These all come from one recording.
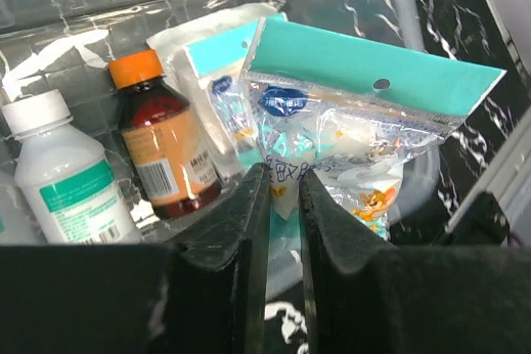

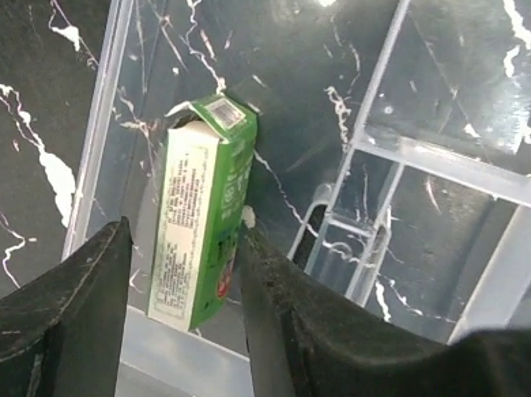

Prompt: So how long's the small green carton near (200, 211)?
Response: 68 mm

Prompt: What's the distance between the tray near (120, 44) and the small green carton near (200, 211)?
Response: 65 mm

